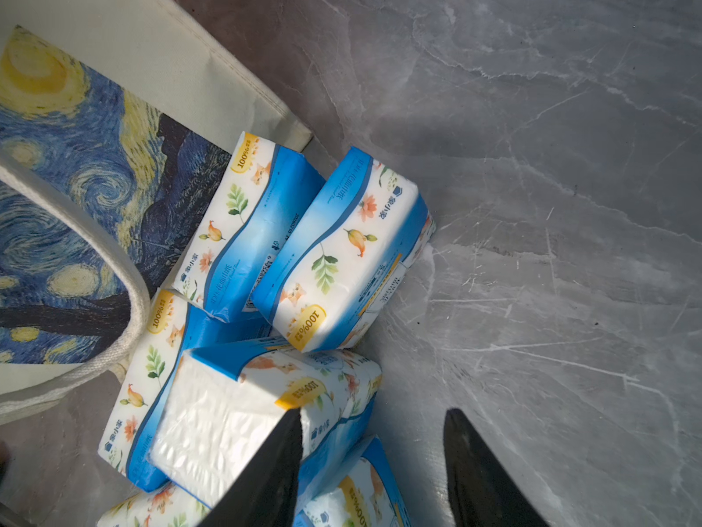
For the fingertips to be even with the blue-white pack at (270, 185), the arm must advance 162 millimetres.
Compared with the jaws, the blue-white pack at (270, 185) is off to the left.
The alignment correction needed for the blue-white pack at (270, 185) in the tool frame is 81 millimetres to the left and 33 millimetres up.
